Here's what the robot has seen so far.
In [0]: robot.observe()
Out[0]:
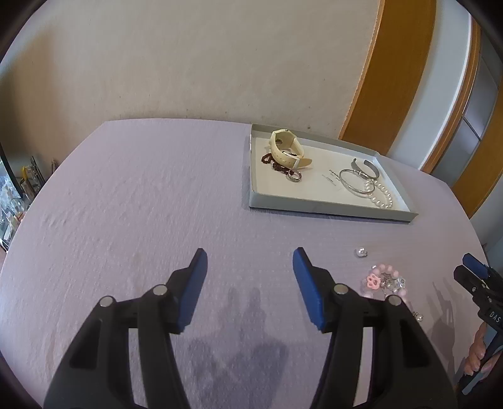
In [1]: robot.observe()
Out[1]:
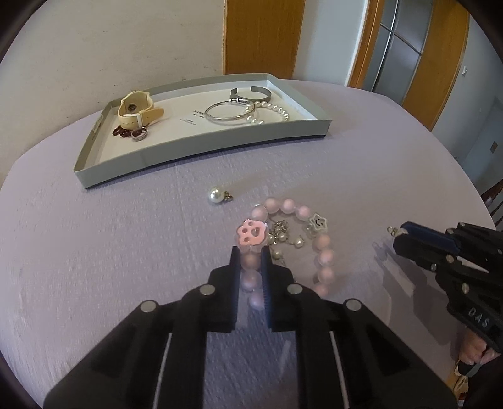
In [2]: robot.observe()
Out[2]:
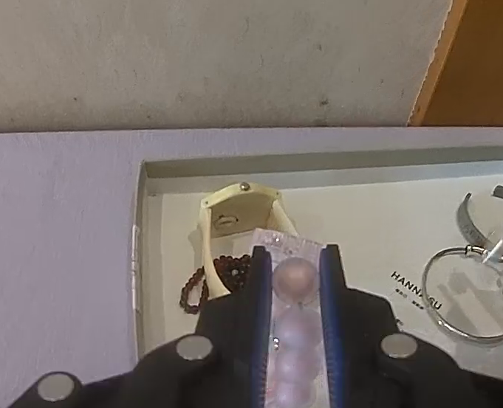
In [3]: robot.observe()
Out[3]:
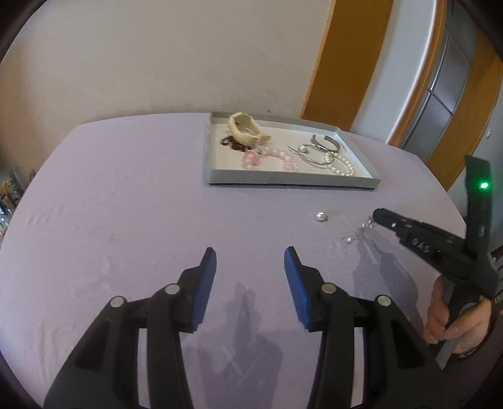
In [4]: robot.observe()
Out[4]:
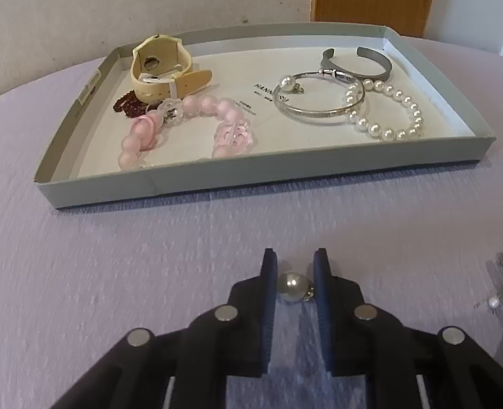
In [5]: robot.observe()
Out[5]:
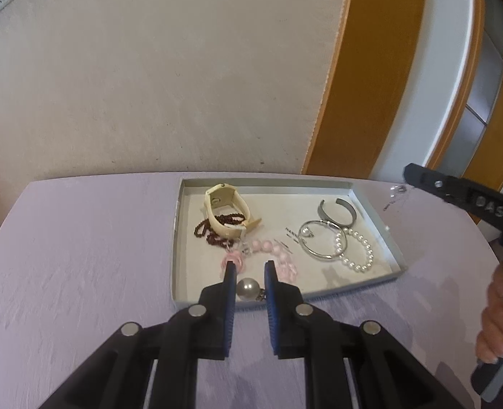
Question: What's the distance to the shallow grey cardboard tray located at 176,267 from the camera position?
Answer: 8.8 inches

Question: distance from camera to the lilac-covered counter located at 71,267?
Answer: 8.0 inches

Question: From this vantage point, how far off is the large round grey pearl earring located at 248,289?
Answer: 4.5 inches

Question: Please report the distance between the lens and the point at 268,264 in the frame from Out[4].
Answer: 4.4 inches

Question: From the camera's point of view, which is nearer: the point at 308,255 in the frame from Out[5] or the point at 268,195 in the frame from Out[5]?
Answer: the point at 308,255 in the frame from Out[5]

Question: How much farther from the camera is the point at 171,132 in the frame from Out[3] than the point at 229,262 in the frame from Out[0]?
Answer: 5.5 inches

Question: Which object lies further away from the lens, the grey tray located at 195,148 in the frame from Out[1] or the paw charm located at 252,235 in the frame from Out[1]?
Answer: the grey tray

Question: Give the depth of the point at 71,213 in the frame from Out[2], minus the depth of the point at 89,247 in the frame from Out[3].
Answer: 4.4 inches

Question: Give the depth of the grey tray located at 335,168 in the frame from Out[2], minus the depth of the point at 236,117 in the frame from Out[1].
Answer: 3.2 inches

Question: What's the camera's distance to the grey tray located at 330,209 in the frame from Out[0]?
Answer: 9.2 inches

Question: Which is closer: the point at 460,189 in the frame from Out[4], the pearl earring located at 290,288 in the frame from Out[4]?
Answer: the pearl earring located at 290,288 in the frame from Out[4]

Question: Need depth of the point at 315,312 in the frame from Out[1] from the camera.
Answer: 2.5 inches

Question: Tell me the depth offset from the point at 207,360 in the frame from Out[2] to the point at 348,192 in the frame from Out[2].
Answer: 8.7 inches

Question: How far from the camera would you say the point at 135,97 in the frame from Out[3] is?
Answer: 13.6 inches

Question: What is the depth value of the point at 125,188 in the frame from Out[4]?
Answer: 5.8 inches

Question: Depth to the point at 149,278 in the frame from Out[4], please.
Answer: 5.2 inches

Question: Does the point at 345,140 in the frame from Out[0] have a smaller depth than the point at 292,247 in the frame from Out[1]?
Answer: nope

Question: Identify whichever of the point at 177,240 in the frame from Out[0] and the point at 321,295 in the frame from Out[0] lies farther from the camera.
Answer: the point at 177,240 in the frame from Out[0]

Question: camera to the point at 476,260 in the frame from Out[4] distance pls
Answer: 4.7 inches

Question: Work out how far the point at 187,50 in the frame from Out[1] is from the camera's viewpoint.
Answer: 10.6 inches

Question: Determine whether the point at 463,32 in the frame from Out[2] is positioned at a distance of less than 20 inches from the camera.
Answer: yep

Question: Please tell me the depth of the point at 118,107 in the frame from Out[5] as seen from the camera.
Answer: 11.5 inches

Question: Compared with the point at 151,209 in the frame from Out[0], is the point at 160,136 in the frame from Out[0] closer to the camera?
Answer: nope

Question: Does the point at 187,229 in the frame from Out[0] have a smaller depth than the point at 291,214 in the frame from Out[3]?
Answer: yep

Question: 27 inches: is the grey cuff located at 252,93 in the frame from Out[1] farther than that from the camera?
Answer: nope

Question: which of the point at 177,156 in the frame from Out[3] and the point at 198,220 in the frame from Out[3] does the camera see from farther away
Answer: the point at 177,156 in the frame from Out[3]

